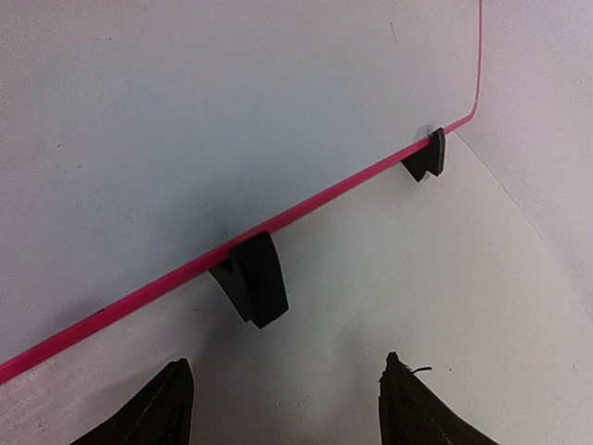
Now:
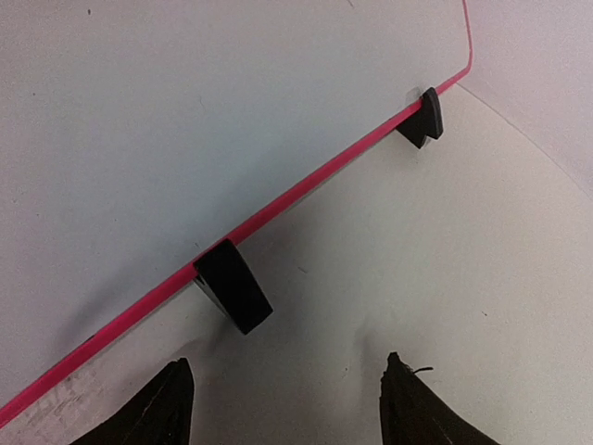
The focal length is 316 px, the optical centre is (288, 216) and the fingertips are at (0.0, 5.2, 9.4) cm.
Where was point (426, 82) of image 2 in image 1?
[435, 123]
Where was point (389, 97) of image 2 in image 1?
[402, 130]
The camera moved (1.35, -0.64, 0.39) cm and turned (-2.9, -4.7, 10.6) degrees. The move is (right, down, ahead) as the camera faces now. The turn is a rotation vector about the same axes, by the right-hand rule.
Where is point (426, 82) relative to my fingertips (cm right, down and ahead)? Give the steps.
In image 1: (435, 123)
Lens distortion: too large to triangulate
Depth ~ 18.2 cm
Right of the camera ~ 9.1 cm
Down from the camera ~ -8.8 cm
From the fingertips = (right, down, depth) - fingertips = (9.1, -8.8, 18.2) - (0.0, 5.2, 9.4) = (9.1, -14.0, 8.8) cm
Between the fingers? no
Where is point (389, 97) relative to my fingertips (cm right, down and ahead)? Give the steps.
In image 1: (402, 130)
Lens distortion: large, but it mostly cancels out here
Corrected for the turn = (402, 130) rotated by (2.9, 4.7, -10.6) degrees = (414, 86)
Parallax in x = 414 - 389 = 25 px
Pixels from centre = 414 - 288 = 126 px
Depth = (focal length * move right - pixels from centre * move ahead) / parallax = (316 * 1.35 - 126 * 0.39) / 25 = (426.6 - 49.14) / 25 = 377.46 / 25 = 15.1 cm
Right of the camera ~ 5.3 cm
Down from the camera ~ -6.2 cm
From the fingertips = (right, down, depth) - fingertips = (5.3, -6.2, 15.1) - (0.0, 5.2, 9.4) = (5.3, -11.4, 5.7) cm
Between the fingers? no
